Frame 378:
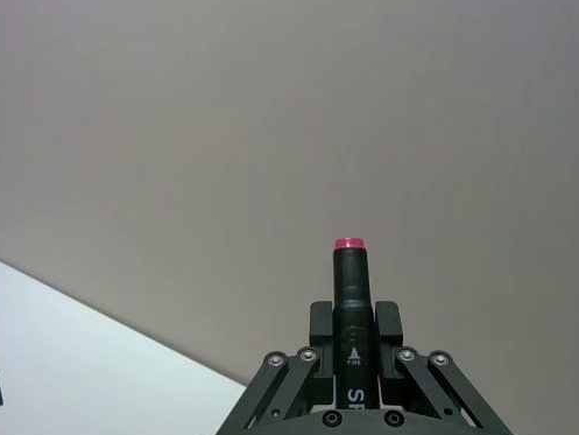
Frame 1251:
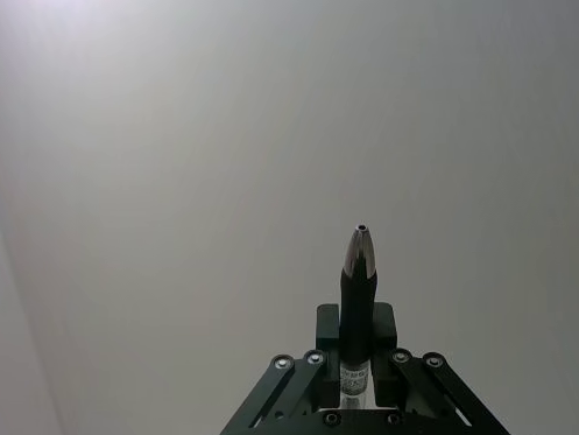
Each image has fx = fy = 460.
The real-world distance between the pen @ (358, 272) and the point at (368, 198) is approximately 25.6 cm.
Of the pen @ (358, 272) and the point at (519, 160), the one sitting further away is the point at (519, 160).
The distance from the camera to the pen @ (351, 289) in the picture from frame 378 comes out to 16.8 cm.
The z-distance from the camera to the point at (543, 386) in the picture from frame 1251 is 33.1 cm.
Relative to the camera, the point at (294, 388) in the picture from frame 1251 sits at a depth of 14.2 cm.
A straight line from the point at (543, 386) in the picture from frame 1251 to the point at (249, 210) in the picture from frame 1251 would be 31.0 cm long.
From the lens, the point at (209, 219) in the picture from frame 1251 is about 52.4 cm away.
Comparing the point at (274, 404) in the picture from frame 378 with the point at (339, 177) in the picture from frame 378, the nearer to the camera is the point at (274, 404) in the picture from frame 378.
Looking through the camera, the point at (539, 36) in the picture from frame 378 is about 26.5 cm away.
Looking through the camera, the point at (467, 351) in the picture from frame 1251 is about 36.4 cm away.
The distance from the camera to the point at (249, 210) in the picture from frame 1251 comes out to 48.4 cm.
